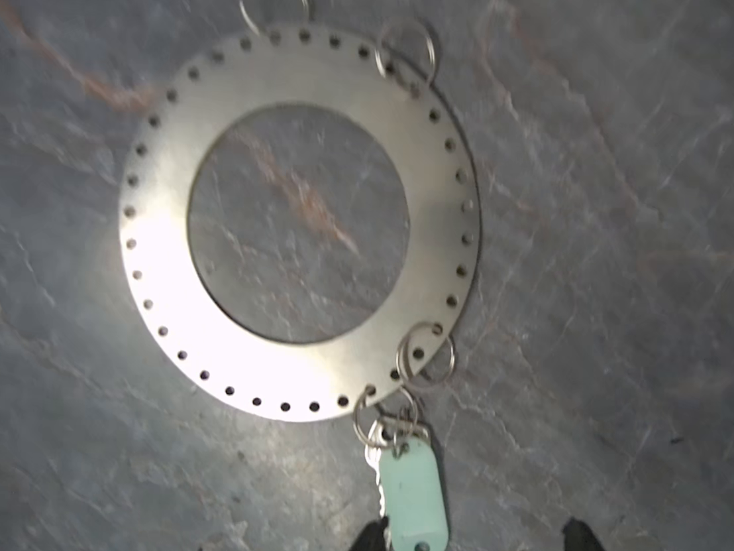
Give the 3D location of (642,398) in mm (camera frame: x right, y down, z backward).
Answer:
(106, 44, -152)

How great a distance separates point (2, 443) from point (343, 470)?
5.36 inches

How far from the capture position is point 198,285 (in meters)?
0.194

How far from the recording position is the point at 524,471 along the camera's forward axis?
0.535 ft

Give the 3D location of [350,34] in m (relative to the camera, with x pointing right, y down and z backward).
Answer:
(-0.004, -0.086, -0.179)

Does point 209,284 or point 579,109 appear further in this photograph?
point 209,284

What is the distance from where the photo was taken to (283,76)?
0.606 ft

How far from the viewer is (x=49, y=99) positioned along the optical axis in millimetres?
209

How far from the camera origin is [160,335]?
0.198 metres

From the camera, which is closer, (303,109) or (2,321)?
(303,109)

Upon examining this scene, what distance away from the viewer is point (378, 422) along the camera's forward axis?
0.177 m

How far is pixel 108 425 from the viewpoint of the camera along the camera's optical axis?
0.670ft

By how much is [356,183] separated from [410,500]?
11.7cm

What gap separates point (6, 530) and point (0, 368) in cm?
6.1

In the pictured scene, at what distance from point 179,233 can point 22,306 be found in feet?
0.225

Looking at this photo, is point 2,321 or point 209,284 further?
point 2,321

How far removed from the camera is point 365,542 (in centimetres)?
8.7

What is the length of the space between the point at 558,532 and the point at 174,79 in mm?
222

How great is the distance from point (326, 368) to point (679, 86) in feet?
0.554

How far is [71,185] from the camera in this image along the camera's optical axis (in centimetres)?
20.7

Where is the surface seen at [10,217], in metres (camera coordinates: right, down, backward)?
(-0.134, -0.020, -0.213)
